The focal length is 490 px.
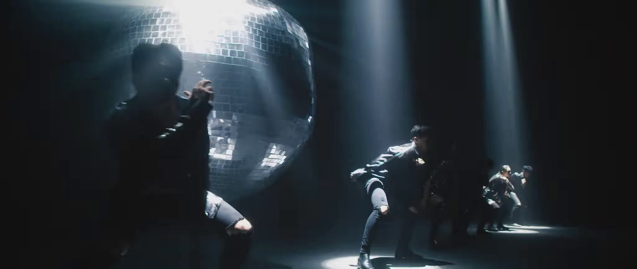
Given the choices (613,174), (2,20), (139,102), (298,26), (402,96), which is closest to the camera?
(139,102)

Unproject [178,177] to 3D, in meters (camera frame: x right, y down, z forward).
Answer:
(-0.48, 0.15, 1.68)

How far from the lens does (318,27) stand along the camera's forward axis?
19.8ft

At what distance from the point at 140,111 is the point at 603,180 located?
35.1ft

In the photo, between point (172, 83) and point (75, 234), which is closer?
point (172, 83)

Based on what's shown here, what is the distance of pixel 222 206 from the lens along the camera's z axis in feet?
6.18

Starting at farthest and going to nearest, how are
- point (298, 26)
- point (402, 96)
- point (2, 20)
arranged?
1. point (402, 96)
2. point (2, 20)
3. point (298, 26)

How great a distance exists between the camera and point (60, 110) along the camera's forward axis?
82.0 inches

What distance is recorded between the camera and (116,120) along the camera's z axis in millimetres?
1639

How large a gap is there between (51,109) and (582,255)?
4.53 metres

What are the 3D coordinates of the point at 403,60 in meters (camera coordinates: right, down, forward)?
(1.42, -1.23, 8.12)

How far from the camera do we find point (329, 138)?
741 cm

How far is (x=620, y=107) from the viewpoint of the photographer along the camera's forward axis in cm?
957

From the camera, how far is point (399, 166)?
370 cm

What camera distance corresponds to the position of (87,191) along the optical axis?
1875 millimetres

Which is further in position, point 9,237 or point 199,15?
point 9,237

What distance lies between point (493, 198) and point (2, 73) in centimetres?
721

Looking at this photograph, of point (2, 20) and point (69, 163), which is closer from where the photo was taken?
point (69, 163)

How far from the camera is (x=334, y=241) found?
18.6 feet

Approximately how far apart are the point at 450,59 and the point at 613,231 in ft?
13.1

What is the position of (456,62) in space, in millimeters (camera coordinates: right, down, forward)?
(2486, -1295, 8773)

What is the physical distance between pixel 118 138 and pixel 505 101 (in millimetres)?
9517

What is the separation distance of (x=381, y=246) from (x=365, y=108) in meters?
3.01
